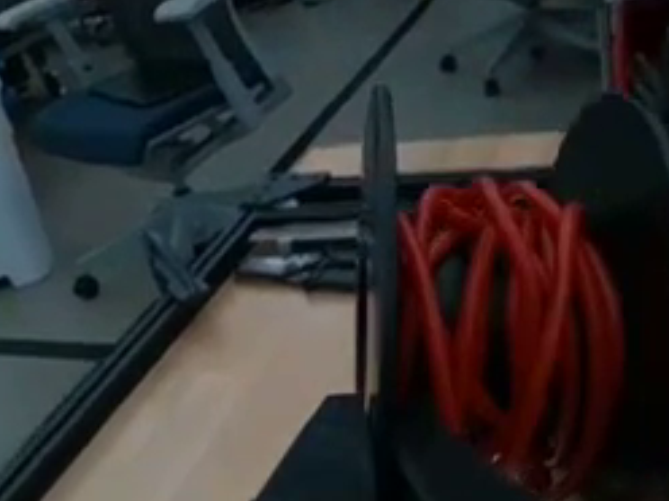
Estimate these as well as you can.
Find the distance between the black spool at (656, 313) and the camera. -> ~0.12 m
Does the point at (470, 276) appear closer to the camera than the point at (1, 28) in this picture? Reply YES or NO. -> YES
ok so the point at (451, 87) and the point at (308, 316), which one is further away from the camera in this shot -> the point at (451, 87)
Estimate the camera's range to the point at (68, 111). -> ~2.26 m
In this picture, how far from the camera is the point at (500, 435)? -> ~0.12 m
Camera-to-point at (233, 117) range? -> ~2.12 m
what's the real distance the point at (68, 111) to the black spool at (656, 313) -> ~2.30 m
